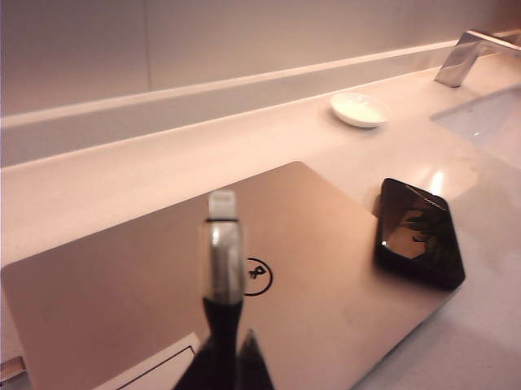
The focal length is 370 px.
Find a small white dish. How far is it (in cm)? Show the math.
Position in the image: (359, 110)
Opposite edges: (330, 104), (388, 116)
Size in pixels = √((388 - 330)² + (116 - 104)²) = 59 px
Real size ≈ 9.9 cm
Distance from the camera = focal length × real size / size in pixels = 370 × 9.9 / 59 = 62.1 cm
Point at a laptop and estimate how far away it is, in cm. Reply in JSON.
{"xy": [106, 300], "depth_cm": 28.0}
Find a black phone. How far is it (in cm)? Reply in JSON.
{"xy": [417, 247], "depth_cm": 35.7}
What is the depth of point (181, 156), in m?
0.473
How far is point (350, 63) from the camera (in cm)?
68.7
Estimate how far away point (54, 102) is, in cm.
41.7
